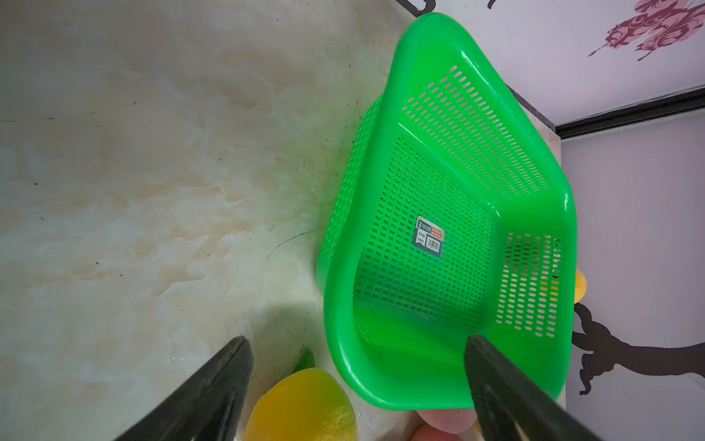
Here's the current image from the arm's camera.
Seen from the camera, of the green basket @ [404, 76] and pixel [307, 315] the further one is pixel [307, 315].
When the pink peach @ [446, 420] and pixel [440, 126] are compared by distance to the camera, the closer is the pink peach @ [446, 420].
In this image, the depth of pixel [604, 383] is roughly 58.7 cm.
Going straight from the pink peach @ [446, 420] to the green basket @ [404, 76] covers 28.5 cm.
Judging by eye, pixel [146, 404] is 15.2 cm from the camera.
The vector from pixel [316, 311] to pixel [200, 42] has a length of 21.5 cm.
The distance from the camera to pixel [200, 42] comes out to 17.7 cm.
In this image, the depth of pixel [462, 237] is roughly 34.7 cm.
